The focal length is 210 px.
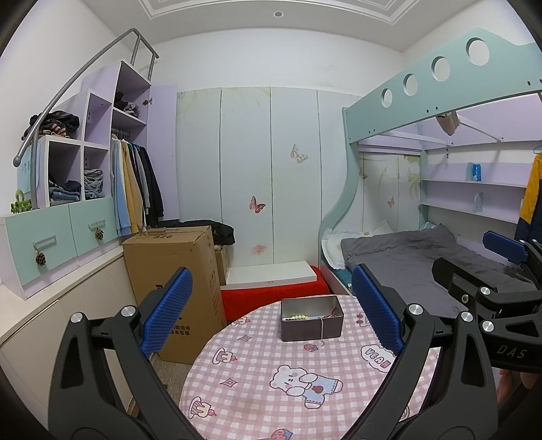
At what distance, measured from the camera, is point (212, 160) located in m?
1.523

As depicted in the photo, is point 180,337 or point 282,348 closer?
point 282,348

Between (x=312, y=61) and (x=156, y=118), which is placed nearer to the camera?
(x=156, y=118)

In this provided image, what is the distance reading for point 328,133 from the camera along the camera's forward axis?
1583 millimetres

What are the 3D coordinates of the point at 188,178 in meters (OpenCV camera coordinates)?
(-0.646, -0.226, 1.518)

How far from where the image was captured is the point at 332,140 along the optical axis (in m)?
1.593

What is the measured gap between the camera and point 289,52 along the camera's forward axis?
1482 millimetres

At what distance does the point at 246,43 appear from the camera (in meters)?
1.429

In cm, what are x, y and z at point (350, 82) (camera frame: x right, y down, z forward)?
(71.1, -115.1, 156.7)

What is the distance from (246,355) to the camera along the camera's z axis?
0.365m

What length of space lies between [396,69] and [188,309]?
2766 millimetres

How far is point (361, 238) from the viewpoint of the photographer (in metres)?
1.446

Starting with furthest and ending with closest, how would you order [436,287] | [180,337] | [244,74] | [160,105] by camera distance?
[244,74] → [160,105] → [180,337] → [436,287]

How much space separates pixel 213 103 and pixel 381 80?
5.295ft

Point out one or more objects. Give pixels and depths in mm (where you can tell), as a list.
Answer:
- small dark metal box [311, 319]
- white board [271, 275]: 1456 mm
- round table [264, 382]: 290 mm
- tall cardboard box [176, 270]

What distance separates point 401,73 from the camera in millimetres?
767

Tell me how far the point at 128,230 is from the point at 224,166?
845 millimetres

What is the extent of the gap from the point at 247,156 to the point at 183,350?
1.408 m
